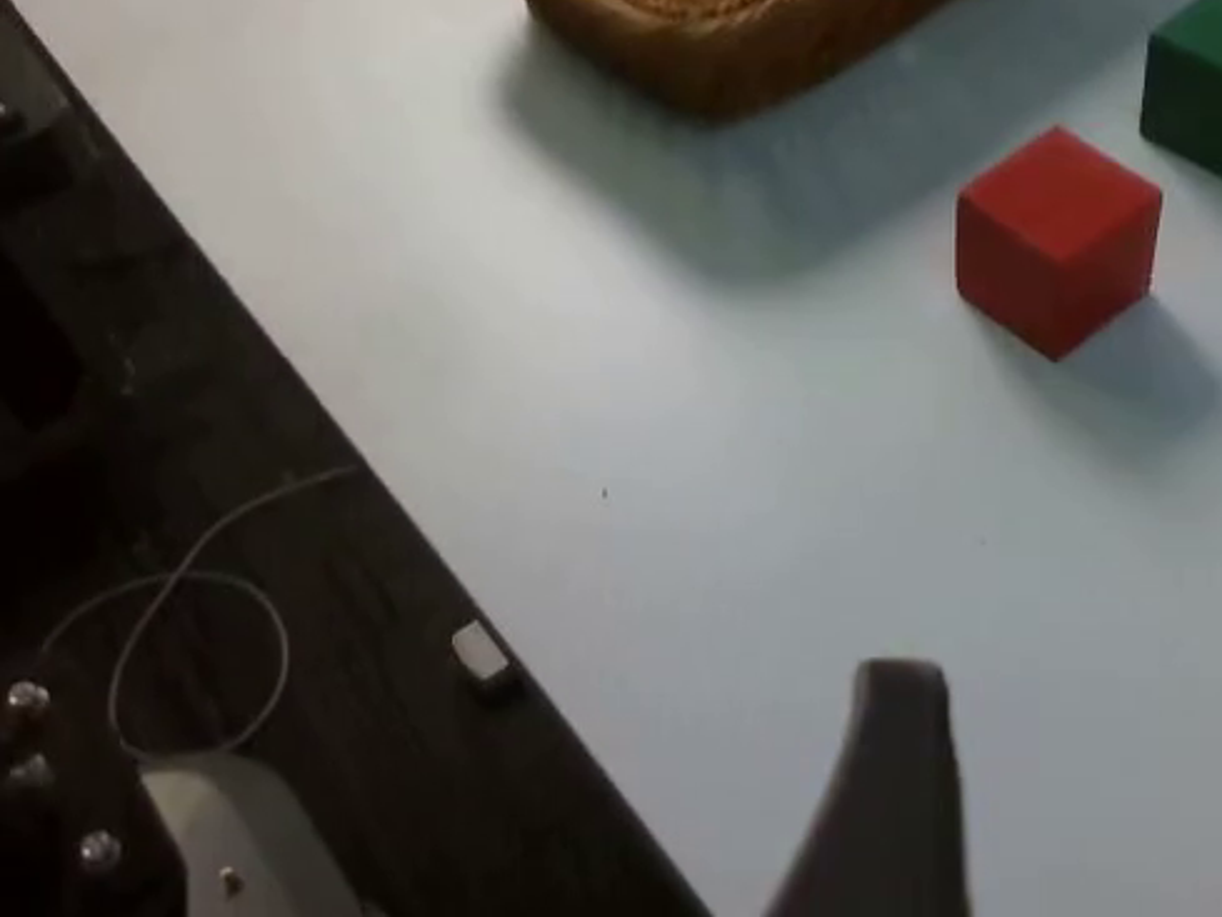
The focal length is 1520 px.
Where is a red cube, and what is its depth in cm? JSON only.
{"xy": [1058, 223], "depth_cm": 49.8}
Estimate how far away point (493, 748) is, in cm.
130.1
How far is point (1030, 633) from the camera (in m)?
0.454
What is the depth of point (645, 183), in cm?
60.0
